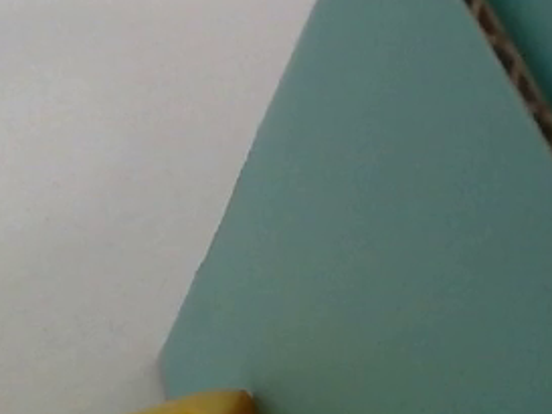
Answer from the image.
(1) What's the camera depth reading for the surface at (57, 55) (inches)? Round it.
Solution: 6
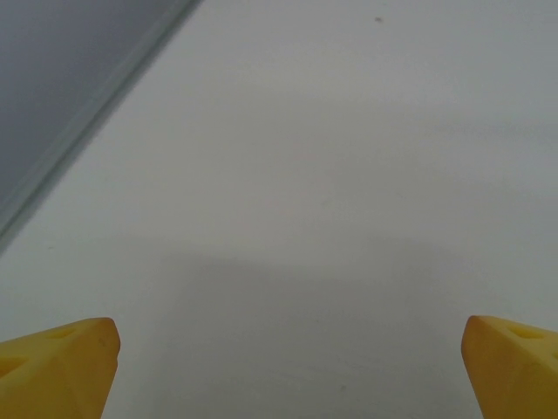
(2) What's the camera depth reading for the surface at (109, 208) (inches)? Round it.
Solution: 7
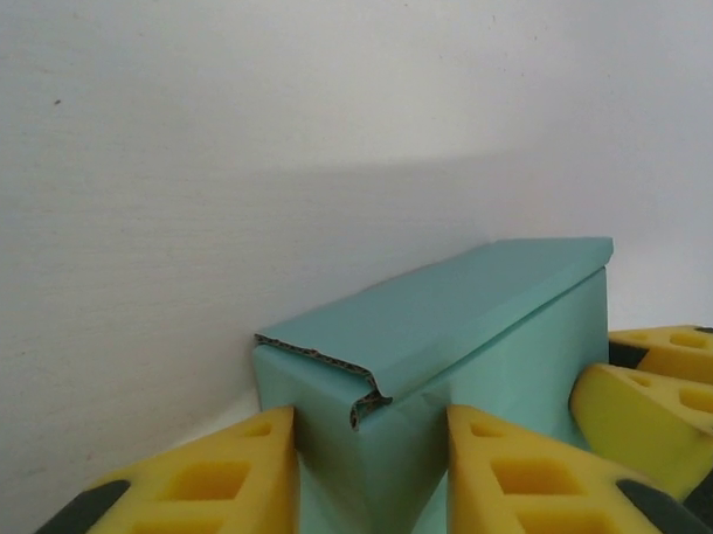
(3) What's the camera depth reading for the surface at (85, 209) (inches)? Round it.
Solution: 3
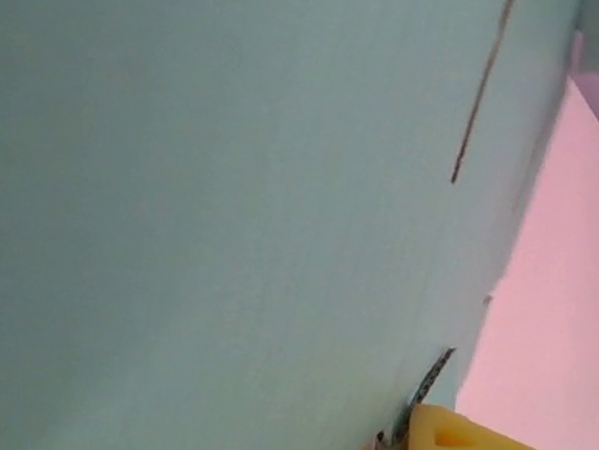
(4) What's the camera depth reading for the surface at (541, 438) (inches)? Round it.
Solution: 12
